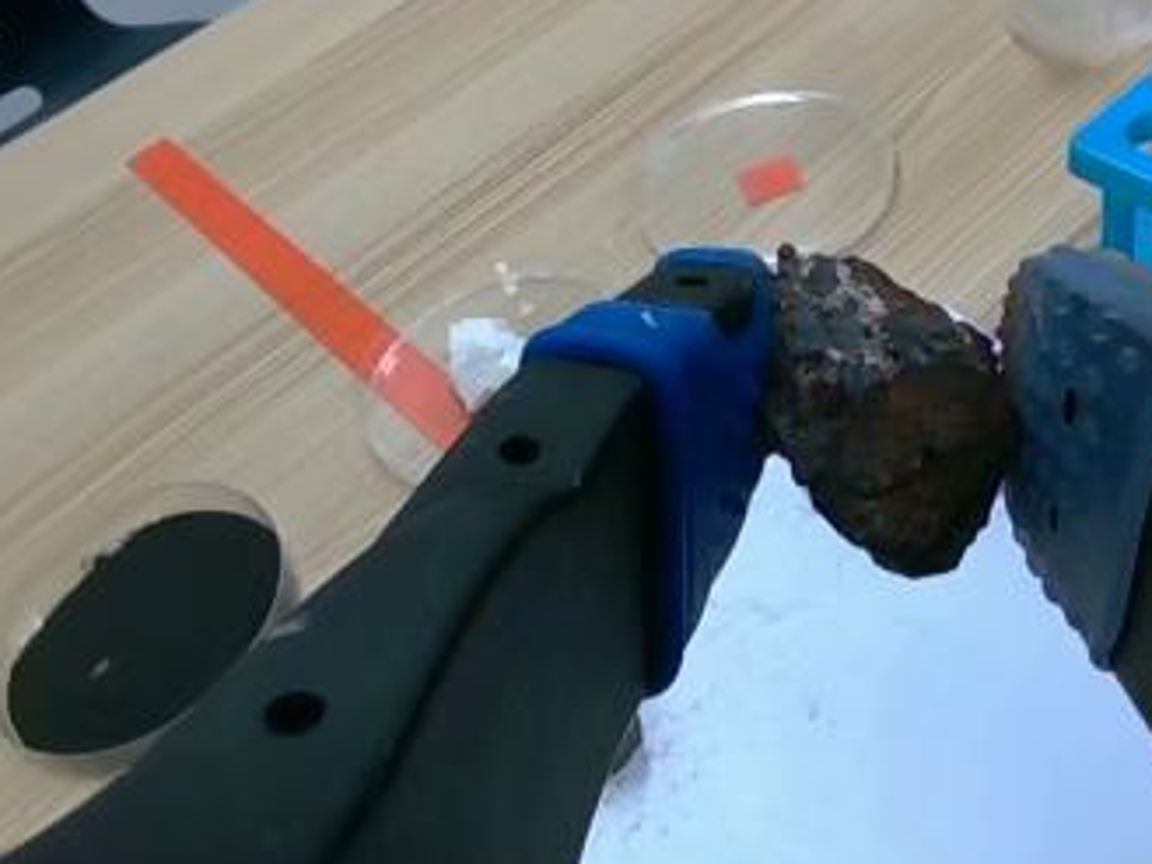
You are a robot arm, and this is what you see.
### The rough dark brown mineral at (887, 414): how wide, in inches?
roughly 1.0 in

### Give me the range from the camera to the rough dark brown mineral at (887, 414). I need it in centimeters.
roughly 13.1 cm

